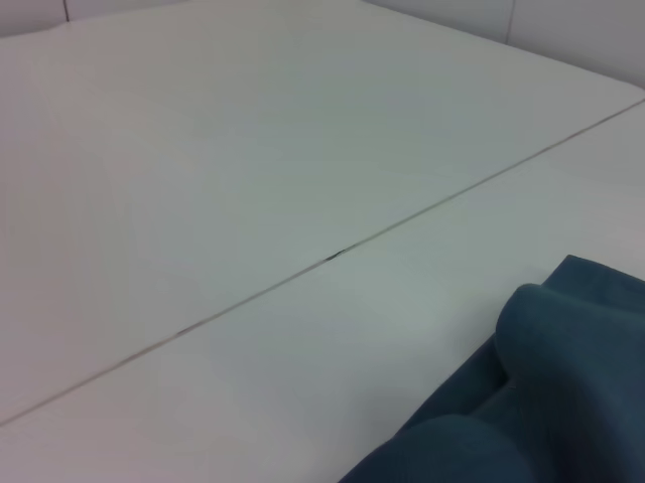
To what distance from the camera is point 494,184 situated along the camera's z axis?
474 mm

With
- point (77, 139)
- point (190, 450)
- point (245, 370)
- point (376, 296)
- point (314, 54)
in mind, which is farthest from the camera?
point (314, 54)

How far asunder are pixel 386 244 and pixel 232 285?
107 mm

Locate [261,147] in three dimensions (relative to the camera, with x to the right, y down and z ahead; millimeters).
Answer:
(-46, -83, 515)

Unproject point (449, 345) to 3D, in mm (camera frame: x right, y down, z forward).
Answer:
(71, 53, 326)

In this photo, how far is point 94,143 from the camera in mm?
512

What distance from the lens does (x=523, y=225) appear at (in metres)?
0.427

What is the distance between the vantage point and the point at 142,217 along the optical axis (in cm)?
42.2

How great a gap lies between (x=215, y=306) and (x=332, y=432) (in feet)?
0.350

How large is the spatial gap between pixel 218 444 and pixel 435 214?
0.769 ft

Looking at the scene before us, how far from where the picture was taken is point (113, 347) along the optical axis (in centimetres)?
31.9

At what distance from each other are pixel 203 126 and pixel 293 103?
0.100 m

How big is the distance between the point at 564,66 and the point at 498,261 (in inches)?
16.41

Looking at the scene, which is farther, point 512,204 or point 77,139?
point 77,139

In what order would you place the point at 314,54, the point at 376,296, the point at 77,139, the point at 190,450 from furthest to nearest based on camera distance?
the point at 314,54 → the point at 77,139 → the point at 376,296 → the point at 190,450

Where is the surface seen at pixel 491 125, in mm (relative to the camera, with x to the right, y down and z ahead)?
(161, -111, 567)

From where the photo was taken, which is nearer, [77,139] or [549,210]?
[549,210]

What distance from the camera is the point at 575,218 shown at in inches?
17.22

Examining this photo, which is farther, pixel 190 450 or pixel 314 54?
pixel 314 54

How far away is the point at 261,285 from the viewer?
0.364 m

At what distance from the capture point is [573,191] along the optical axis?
47.0 centimetres

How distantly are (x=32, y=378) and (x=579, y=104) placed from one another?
1.807 ft

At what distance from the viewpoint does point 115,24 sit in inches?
30.94
